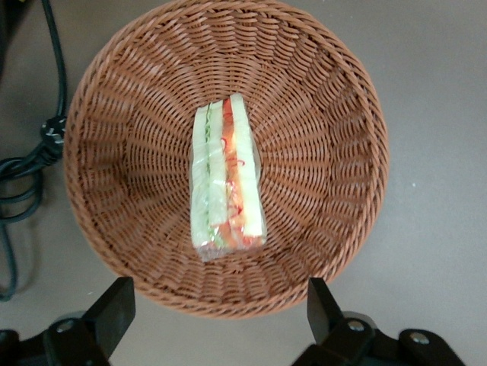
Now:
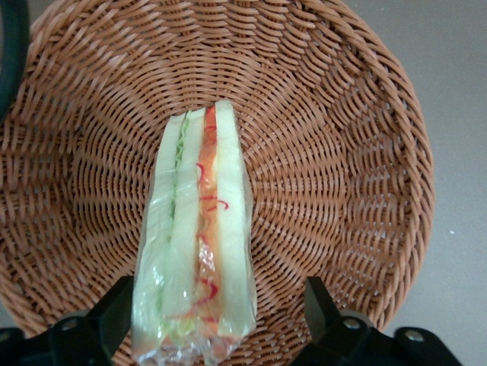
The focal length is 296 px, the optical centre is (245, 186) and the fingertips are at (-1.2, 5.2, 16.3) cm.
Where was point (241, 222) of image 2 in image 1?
[254, 172]
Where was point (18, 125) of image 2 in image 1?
[92, 120]
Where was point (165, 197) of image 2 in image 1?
[202, 160]
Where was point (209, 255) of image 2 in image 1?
[235, 189]
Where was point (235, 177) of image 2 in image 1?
[248, 145]
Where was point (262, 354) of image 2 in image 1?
[273, 279]
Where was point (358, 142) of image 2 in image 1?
[335, 118]
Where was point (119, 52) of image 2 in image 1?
[157, 63]
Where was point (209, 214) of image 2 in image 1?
[232, 168]
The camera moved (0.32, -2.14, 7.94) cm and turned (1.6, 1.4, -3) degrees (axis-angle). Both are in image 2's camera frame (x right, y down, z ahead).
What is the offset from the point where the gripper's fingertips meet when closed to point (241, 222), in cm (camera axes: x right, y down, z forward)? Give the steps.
Match in image 1: (254, 172)
Lens distortion: small
Corrected for the turn = (254, 172) rotated by (-1.6, -1.4, 3) degrees = (247, 181)
Parallax in y = 181 − 222 = -41 px
Pixels from centre = 181 − 186 = -5 px
Depth = (focal length × move down − pixels from centre × move ahead) / parallax = (296 × (-2.14) − (-5) × 7.94) / (-41) = (-633.44 − (-39.7)) / (-41) = -593.74 / (-41) = 14.5 cm
Right of the camera = (x − centre x) × depth / focal length = (241 − 245) × 14.5 / 296 = -0.2 cm
Down from the camera = (y − centre y) × depth / focal length = (222 − 186) × 14.5 / 296 = 1.8 cm
Offset = (right, down, depth) − fingertips = (-0.2, 1.8, 14.5) − (-1.2, 5.2, 16.3) = (1.0, -3.4, -1.8) cm
Would closing now pinch that exact spot? no
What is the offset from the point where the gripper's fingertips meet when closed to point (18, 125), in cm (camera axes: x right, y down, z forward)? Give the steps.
Match in image 1: (92, 120)
Lens distortion: small
Corrected for the turn = (92, 120) rotated by (-1.6, -1.4, 3) degrees = (87, 120)
Parallax in x = 87 − 18 = 69 px
Pixels from centre = 87 − 245 = -158 px
Depth = (focal length × move right − pixels from centre × move ahead) / parallax = (296 × 0.32 − (-158) × 7.94) / 69 = (94.72 − (-1254.52)) / 69 = 1349.24 / 69 = 19.6 cm
Right of the camera ≈ -15.2 cm
Down from the camera ≈ -4.1 cm
Offset = (right, down, depth) − fingertips = (-15.2, -4.1, 19.6) − (-1.2, 5.2, 16.3) = (-14.0, -9.3, 3.3) cm
Would closing now pinch that exact spot? no
